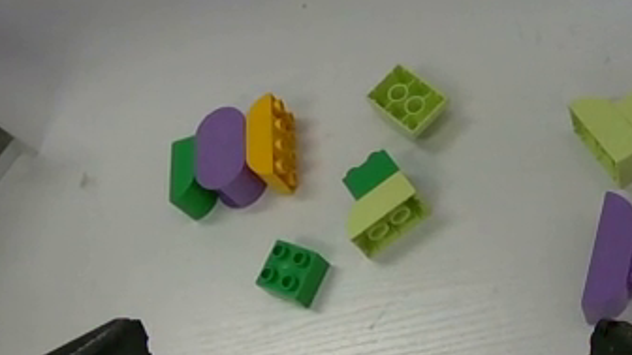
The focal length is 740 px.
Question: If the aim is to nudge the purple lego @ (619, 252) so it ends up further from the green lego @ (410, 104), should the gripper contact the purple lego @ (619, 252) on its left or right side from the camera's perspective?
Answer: left

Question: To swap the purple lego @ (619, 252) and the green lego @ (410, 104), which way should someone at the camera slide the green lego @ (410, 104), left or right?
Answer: right

